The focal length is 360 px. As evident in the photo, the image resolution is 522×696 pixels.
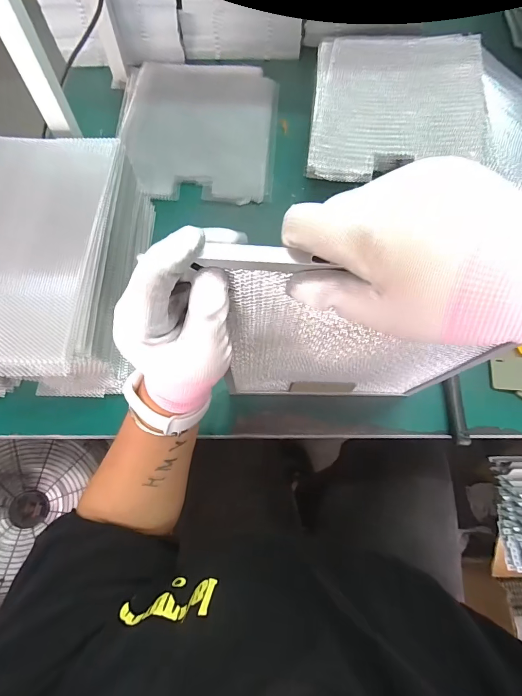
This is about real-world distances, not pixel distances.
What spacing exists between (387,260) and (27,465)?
3.168ft

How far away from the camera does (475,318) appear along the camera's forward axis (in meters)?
0.163

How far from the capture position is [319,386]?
1.609 ft

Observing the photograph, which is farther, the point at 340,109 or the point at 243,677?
the point at 340,109

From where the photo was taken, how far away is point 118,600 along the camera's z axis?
265mm

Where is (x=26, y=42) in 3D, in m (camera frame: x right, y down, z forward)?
(-0.281, -0.366, 0.435)

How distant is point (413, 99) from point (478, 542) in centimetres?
110.3

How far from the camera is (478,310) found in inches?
6.36

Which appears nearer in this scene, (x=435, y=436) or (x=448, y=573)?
(x=435, y=436)

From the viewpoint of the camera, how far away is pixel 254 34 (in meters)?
0.761

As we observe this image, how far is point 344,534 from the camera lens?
60.8 centimetres

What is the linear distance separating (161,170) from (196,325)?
529mm

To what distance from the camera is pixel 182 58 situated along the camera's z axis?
0.771 m

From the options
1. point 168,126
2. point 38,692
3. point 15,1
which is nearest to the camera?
point 38,692

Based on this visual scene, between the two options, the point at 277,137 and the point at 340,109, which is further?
the point at 277,137

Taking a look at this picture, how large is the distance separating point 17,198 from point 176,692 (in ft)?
1.753

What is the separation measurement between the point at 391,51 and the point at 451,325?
0.711 metres

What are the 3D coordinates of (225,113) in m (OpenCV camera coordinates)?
(-0.070, -0.461, 0.715)

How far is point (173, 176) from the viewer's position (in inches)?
25.21

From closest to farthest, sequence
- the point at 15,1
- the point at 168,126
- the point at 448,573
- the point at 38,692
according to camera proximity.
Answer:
the point at 38,692 → the point at 15,1 → the point at 448,573 → the point at 168,126

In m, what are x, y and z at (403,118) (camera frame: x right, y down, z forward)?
(0.223, -0.359, 0.569)

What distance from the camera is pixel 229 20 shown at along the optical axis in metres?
0.735

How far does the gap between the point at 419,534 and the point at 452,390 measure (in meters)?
0.250
